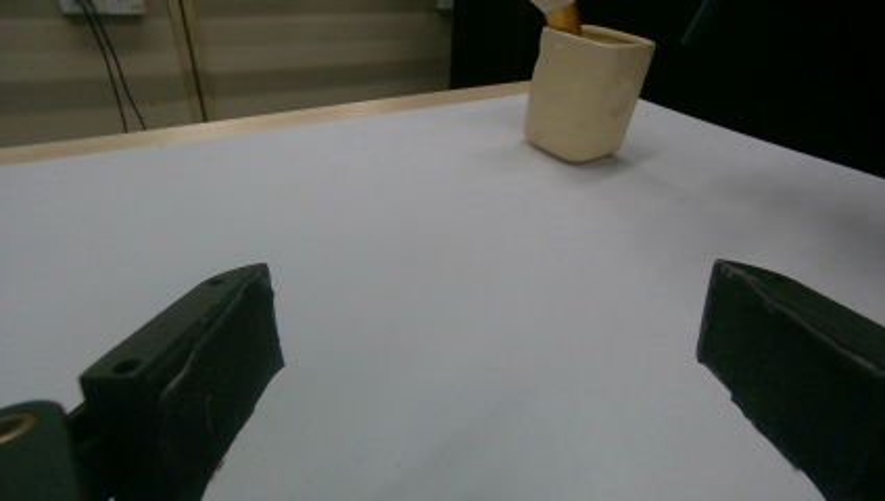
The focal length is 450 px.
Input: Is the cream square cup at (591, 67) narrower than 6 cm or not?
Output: no
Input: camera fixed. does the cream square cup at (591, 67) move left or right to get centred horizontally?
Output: left
